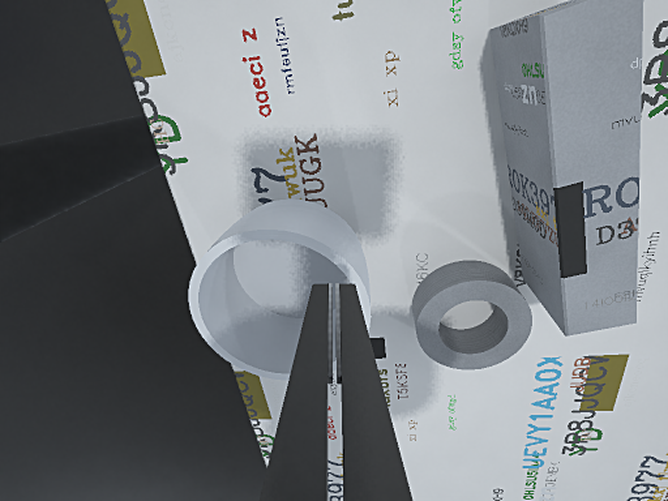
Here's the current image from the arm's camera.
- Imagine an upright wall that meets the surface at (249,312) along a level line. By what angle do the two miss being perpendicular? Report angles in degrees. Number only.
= 84
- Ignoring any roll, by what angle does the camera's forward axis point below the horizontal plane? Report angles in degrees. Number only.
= 63
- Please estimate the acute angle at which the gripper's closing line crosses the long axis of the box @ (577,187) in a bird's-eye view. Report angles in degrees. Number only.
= 72
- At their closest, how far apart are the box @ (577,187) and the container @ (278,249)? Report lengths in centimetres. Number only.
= 7
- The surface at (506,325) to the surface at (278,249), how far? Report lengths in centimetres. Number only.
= 12
